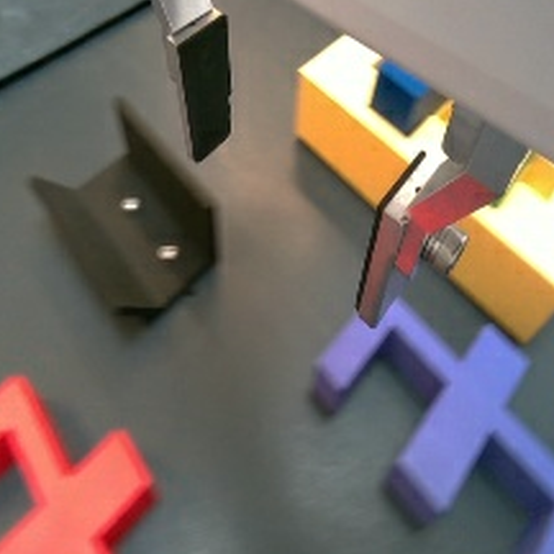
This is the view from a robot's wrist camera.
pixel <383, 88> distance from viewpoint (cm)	30.4
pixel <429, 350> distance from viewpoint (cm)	25.8
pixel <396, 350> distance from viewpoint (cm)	27.4
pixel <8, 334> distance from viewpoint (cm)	27.8
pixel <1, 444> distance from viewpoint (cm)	22.3
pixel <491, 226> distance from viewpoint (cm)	27.4
